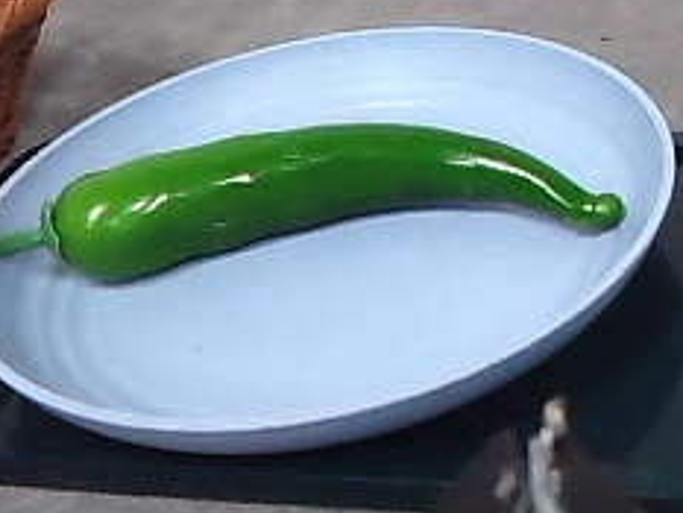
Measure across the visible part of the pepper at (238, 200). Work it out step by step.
True size ≈ 14.5 cm
Edges: (42, 221), (552, 168)
Apparent size = √((552 − 42)² + (221 − 168)²) = 513 px
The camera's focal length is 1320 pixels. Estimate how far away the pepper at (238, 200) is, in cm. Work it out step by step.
Depth = focal length × true size ÷ apparent size = 1320 × 14.5 ÷ 513 = 37.3 cm
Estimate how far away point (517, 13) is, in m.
0.534
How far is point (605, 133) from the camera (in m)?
0.395
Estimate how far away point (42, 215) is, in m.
0.378
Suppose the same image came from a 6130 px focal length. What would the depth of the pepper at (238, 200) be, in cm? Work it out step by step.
Depth = focal length × true size ÷ apparent size = 6130 × 14.5 ÷ 513 = 173.3 cm
